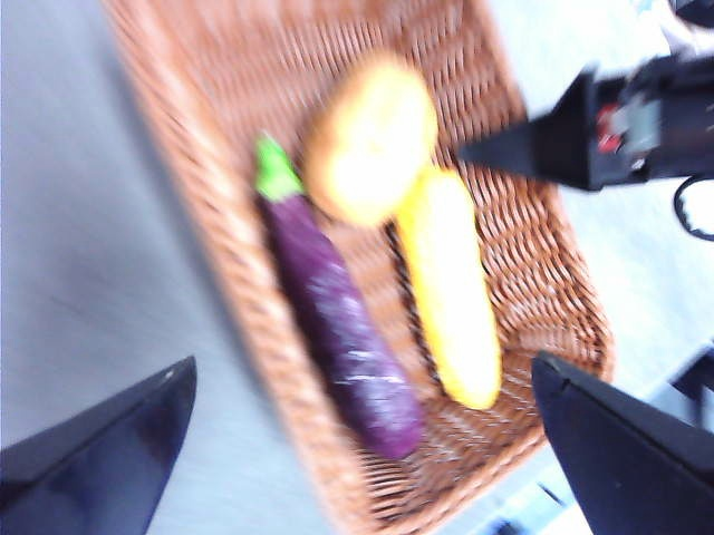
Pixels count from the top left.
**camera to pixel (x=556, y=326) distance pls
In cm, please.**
32.2 centimeters

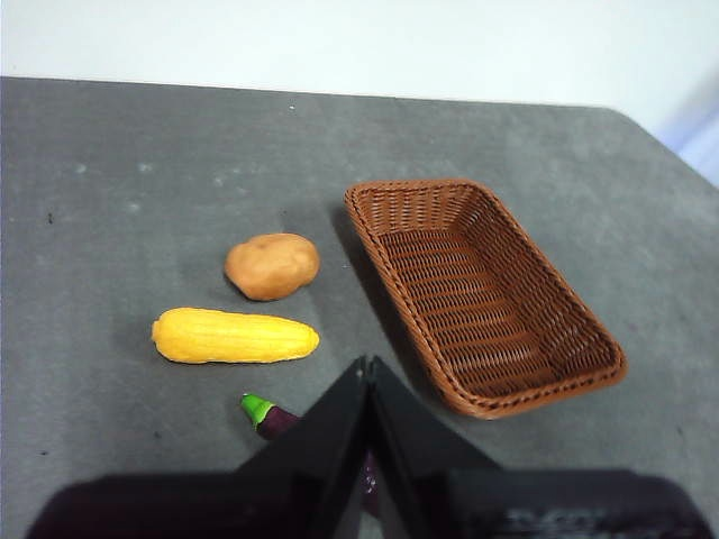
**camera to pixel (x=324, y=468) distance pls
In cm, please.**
7.9 centimeters

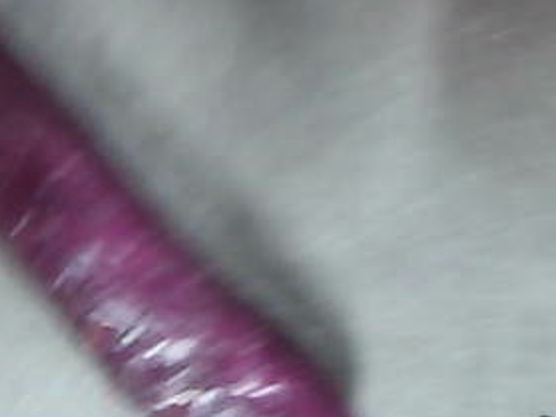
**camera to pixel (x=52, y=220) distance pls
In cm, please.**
18.2 centimeters

